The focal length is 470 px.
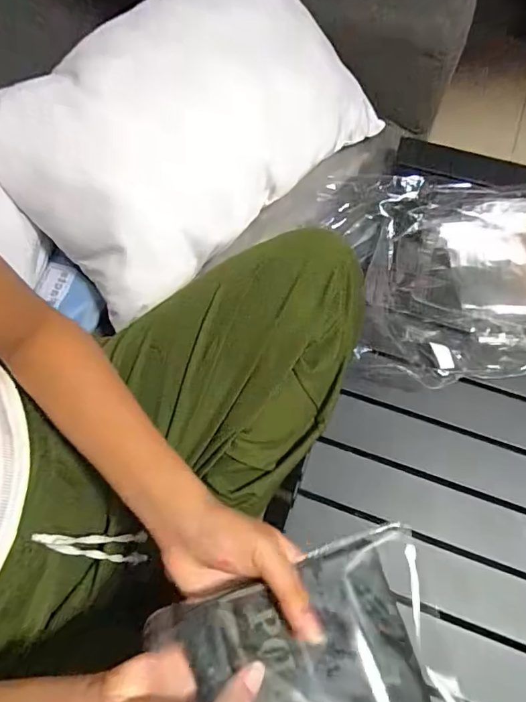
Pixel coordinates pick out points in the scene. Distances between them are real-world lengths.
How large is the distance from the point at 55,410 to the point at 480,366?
1.382ft

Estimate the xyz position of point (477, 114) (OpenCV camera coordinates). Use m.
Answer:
(0.760, -0.839, 1.605)

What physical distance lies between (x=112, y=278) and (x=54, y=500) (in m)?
0.237

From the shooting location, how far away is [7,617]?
0.370 m

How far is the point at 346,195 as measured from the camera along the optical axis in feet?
1.911

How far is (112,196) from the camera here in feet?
1.535

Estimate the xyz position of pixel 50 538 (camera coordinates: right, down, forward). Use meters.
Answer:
(-0.166, 0.146, 0.373)

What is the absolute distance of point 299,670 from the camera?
28.5 cm

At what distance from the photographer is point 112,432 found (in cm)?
34.7

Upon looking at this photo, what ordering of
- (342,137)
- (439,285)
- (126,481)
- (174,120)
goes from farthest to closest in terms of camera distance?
(342,137) → (439,285) → (174,120) → (126,481)

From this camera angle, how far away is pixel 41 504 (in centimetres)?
38.2

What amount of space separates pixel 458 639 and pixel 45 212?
58.7cm

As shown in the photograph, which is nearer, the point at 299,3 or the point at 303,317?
the point at 303,317

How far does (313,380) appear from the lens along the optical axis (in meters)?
0.459

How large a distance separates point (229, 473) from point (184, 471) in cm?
14.8

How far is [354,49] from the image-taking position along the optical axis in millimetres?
655

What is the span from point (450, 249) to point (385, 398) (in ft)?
0.691

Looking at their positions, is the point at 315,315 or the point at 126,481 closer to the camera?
the point at 126,481

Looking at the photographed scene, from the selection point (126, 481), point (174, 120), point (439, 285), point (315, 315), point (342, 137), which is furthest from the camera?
point (342, 137)

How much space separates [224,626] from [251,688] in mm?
34

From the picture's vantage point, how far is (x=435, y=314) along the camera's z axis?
54.0 cm

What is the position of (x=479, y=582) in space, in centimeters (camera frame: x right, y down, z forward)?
(20.2, 21.5, 45.3)

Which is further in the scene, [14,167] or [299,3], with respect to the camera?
[299,3]
